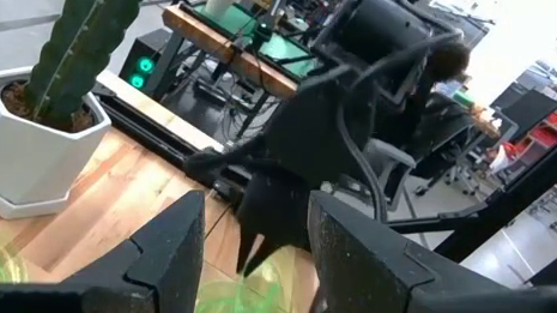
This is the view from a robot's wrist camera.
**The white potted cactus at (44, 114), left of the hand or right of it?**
Going by the photo, left.

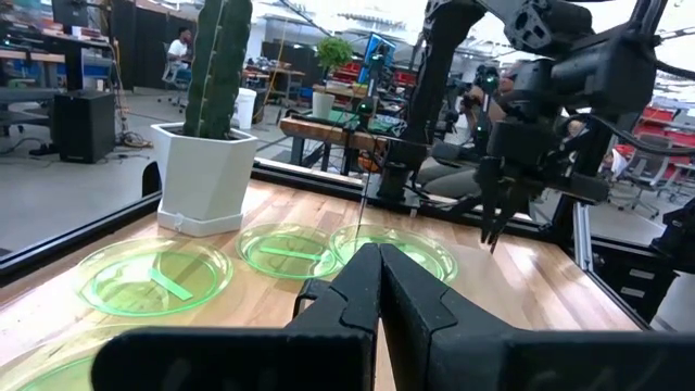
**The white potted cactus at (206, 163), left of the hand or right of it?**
Going by the photo, left.

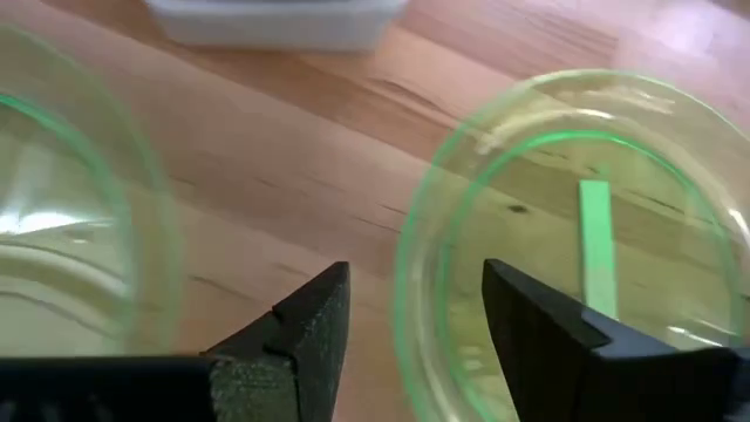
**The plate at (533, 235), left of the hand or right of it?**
Going by the photo, right.

